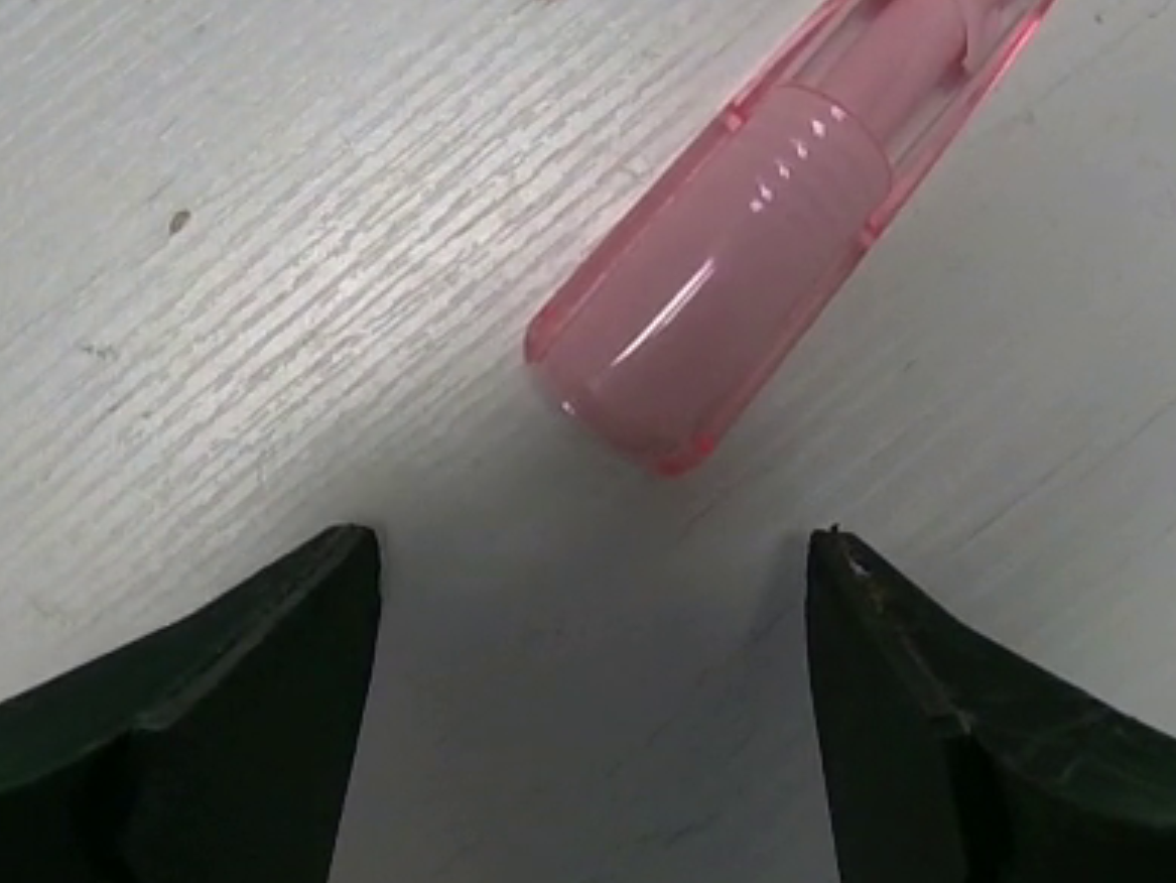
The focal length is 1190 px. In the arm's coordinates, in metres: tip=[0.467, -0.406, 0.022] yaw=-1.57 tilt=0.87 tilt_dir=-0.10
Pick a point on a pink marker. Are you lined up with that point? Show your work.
Pink marker: pixel (708, 279)
Going straight down, the gripper lands at: (584, 547)
Error right in the image ≈ 0.014 m
Error up in the image ≈ 0.034 m
Image right, in the arm's axes = (cos(yaw), sin(yaw)) = (cos(-1.57), sin(-1.57)) = (0.001, -1.000)
Image up, in the arm's axes = (-sin(yaw), cos(yaw)) = (1.000, 0.001)
Move = error right · image right + error up · image up = 0.014 · (0.001, -1.000) + 0.034 · (1.000, 0.001) = (0.034, -0.014) m
Goal = tip + move = (0.467, -0.406) + (0.034, -0.014) = (0.501, -0.420) m
Length of the move = √(0.034² + (-0.014)²) = 0.037 m
Lined up (within 0.02 m)? 0.037 ≥ 0.02, so no
